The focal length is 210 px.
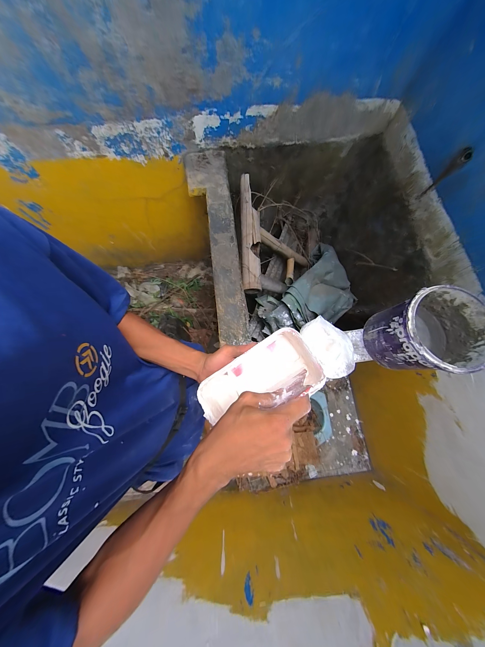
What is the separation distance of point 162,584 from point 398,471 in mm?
1038

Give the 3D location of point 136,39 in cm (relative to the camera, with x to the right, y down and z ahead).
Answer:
(-26.1, -69.9, 50.9)

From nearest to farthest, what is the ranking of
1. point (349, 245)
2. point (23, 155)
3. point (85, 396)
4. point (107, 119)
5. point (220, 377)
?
point (85, 396) < point (220, 377) < point (107, 119) < point (23, 155) < point (349, 245)

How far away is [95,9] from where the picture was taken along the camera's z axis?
465 millimetres

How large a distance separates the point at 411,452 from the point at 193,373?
3.286 ft

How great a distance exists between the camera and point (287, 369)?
1.239 feet

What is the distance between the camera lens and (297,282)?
88.8cm

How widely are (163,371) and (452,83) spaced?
1.049m

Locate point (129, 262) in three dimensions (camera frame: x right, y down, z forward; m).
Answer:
(-0.772, -0.416, 1.419)

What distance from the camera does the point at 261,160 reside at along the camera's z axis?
33.60 inches

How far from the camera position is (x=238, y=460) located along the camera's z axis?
0.725 feet

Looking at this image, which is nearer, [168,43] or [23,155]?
[168,43]

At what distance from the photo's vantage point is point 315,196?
1.104m

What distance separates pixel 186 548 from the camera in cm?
80.7

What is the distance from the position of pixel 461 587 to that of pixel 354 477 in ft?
1.787

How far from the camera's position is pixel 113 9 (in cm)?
46.7

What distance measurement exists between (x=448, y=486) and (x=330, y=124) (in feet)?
4.503

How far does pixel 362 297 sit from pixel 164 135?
41.11 inches

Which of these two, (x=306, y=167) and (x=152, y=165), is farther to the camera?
(x=306, y=167)

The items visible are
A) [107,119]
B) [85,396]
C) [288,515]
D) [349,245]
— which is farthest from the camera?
[349,245]

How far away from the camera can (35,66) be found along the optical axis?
0.530 m

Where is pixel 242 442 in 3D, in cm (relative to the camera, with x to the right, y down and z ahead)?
(0.0, 12.7, 22.1)

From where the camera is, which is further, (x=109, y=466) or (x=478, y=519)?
(x=478, y=519)
